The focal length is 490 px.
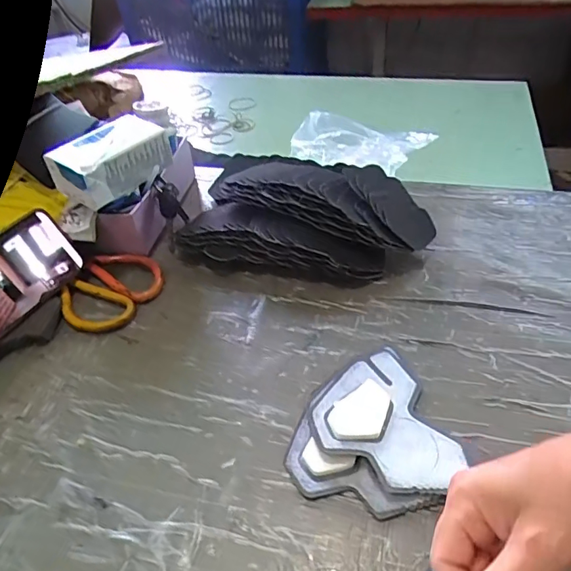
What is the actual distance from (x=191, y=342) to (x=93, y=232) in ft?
0.521

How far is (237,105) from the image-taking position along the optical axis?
84.7cm

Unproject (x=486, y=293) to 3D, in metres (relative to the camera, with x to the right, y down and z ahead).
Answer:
(0.193, 0.007, 0.469)

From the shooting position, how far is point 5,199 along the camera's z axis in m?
0.505

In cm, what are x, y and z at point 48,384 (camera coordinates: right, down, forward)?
(-20.7, 8.6, 42.7)

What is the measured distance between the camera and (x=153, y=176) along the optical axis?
1.647ft

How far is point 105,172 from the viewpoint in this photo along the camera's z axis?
0.460 meters

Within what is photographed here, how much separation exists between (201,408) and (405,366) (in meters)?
0.175

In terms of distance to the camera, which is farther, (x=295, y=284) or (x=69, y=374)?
(x=295, y=284)

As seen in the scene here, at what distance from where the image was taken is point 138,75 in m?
0.945

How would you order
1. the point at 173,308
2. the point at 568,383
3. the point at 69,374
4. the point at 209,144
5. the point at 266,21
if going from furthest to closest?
1. the point at 266,21
2. the point at 209,144
3. the point at 173,308
4. the point at 69,374
5. the point at 568,383

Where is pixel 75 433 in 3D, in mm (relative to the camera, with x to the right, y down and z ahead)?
(-169, 119, 394)

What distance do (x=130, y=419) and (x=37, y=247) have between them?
20.1cm

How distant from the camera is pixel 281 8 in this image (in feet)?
3.953

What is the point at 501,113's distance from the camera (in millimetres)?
1029

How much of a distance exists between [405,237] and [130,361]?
285 millimetres

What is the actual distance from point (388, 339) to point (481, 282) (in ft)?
0.396

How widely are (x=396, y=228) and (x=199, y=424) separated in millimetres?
260

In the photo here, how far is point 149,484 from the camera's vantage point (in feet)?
1.180

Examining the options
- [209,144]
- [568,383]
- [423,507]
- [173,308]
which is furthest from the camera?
[209,144]

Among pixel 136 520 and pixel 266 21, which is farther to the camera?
pixel 266 21

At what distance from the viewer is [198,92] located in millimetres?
923

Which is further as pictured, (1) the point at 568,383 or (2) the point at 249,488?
(1) the point at 568,383
